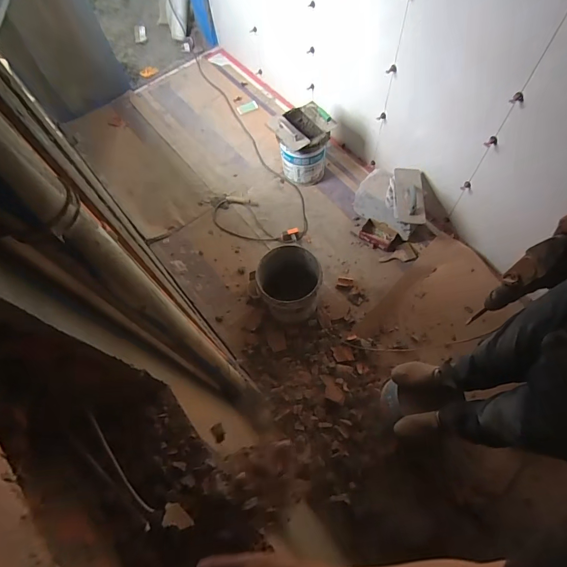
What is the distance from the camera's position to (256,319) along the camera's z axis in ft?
6.444

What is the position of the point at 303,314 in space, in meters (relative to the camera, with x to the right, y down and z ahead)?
(0.107, 0.160, 1.911)

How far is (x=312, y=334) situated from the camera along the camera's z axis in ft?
6.153

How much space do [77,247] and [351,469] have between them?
57.24 inches

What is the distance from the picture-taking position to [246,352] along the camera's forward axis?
72.52 inches

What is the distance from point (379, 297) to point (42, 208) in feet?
5.790

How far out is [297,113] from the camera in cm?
214.2

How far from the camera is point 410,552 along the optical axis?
1.410m

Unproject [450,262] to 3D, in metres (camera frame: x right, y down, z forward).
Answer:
(0.938, -0.121, 2.035)

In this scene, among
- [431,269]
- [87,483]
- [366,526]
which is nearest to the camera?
[87,483]

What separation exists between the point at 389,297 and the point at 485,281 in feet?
1.761

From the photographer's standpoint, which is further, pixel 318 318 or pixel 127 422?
pixel 318 318

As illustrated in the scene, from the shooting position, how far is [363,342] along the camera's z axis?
1857mm

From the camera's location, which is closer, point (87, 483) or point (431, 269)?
point (87, 483)

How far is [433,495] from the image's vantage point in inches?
60.28

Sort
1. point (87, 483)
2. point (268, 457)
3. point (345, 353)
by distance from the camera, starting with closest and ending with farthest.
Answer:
point (87, 483), point (268, 457), point (345, 353)

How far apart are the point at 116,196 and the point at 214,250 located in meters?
0.690

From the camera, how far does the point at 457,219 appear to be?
205.1 centimetres

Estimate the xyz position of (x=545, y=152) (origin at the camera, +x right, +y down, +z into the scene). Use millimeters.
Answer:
(1095, -549, 1502)

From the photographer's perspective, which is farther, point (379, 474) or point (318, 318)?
point (318, 318)

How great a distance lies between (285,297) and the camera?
1.716 metres

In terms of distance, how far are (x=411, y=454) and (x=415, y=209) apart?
1.186 m

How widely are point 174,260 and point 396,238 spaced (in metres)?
1.282
